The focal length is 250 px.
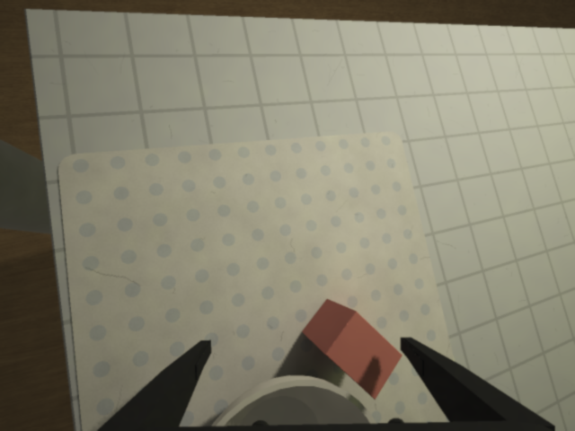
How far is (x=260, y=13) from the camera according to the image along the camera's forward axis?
43.97 inches

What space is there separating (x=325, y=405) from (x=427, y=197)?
0.591 ft

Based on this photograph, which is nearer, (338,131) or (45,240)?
(338,131)

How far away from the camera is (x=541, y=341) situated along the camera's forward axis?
0.763 feet

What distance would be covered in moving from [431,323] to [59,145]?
296 mm

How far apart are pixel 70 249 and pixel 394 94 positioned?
0.28 meters

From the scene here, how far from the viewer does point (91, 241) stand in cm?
15.6

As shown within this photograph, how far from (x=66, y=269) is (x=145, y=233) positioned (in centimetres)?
4.7

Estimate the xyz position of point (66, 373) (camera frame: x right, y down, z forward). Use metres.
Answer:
(-0.669, 0.479, 0.769)

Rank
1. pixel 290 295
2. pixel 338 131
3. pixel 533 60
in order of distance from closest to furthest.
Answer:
pixel 290 295 < pixel 338 131 < pixel 533 60

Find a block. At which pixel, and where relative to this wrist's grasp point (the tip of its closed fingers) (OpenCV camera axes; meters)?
(353, 346), offset (0.027, 0.004, 0.007)

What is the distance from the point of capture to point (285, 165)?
19.5 centimetres

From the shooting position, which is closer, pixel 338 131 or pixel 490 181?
pixel 338 131

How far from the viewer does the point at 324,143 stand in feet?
0.68

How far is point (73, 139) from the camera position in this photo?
6.42 inches

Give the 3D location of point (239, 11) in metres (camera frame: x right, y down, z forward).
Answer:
(-0.206, -0.878, 1.094)

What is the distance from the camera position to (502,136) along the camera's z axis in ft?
0.85

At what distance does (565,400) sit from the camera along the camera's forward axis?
23.0cm
